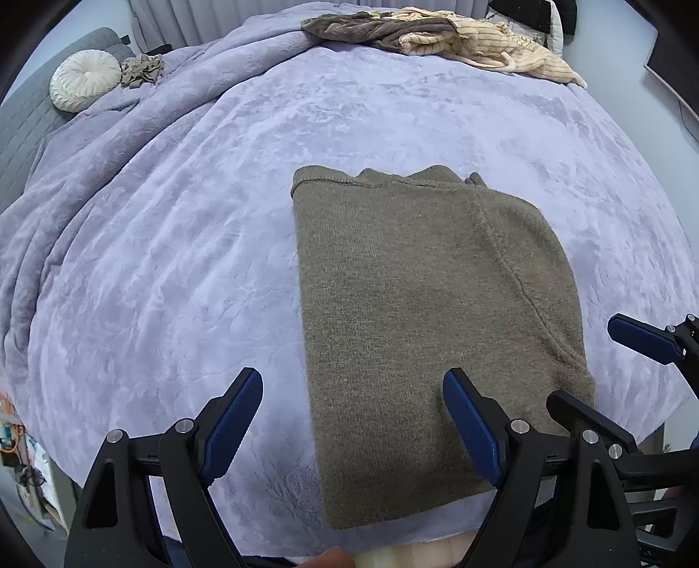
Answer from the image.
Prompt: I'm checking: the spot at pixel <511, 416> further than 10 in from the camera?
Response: No

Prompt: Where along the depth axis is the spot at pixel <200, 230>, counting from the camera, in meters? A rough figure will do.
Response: I'd say 0.25 m.

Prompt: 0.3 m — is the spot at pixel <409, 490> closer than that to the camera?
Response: Yes

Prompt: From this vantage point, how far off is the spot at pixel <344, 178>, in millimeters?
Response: Roughly 224 mm from the viewpoint.

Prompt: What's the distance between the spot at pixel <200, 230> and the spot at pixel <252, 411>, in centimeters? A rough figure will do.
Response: 22 cm or so.

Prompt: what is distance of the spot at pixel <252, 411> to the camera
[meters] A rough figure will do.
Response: The depth is 0.10 m.

